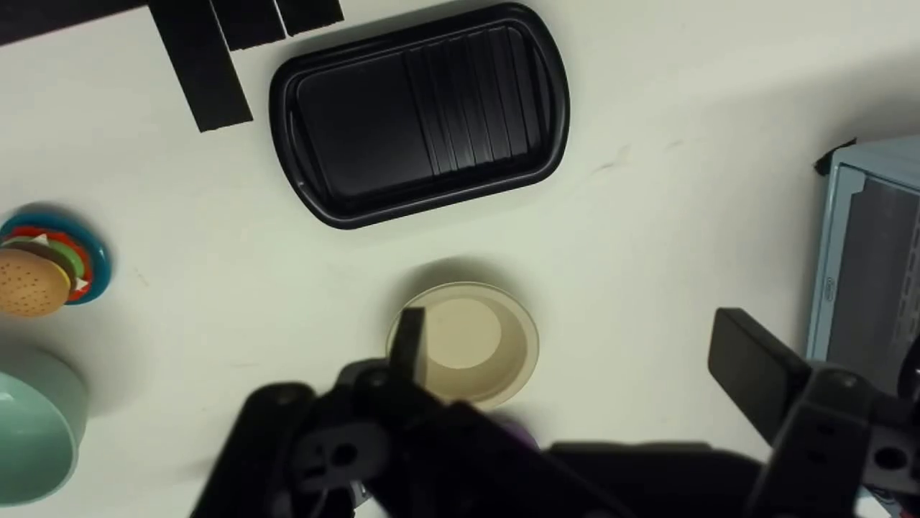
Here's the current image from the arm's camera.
From where the picture was taken, the small blue dish is about 50.9 centimetres away.
From where the picture was taken, the black tray is about 48.4 centimetres away.
From where the picture was taken, the toy burger is about 46.5 centimetres away.
